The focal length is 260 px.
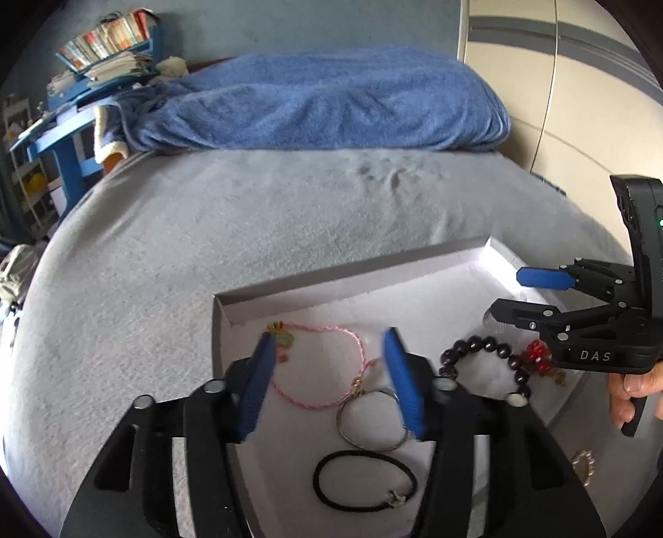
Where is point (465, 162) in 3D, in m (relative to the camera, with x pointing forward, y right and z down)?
(0.615, 0.388, -0.320)

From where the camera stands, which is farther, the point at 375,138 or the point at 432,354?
the point at 375,138

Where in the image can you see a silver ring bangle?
(371, 418)

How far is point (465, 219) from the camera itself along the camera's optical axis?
1.144ft

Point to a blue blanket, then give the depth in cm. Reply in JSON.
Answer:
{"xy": [323, 104], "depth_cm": 58.9}

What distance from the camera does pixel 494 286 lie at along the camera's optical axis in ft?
0.78

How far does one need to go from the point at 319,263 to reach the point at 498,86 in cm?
174.8

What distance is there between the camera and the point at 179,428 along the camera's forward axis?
60mm

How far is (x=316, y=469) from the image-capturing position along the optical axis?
116mm

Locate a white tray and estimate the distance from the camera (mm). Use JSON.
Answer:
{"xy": [357, 286], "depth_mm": 216}

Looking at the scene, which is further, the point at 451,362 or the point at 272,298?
the point at 272,298

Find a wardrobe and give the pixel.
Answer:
(579, 104)

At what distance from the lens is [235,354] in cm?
17.2

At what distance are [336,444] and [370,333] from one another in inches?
3.58

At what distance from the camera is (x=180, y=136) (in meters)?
0.53

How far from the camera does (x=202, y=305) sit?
0.21 metres

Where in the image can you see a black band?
[364, 482]

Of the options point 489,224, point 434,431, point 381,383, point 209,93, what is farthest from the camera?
point 209,93

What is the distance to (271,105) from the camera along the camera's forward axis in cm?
58.2

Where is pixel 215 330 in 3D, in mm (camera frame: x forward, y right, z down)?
(153, -77, 37)

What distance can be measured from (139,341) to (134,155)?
23.73 inches

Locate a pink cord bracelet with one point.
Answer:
[327,363]

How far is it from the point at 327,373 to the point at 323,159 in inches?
18.91
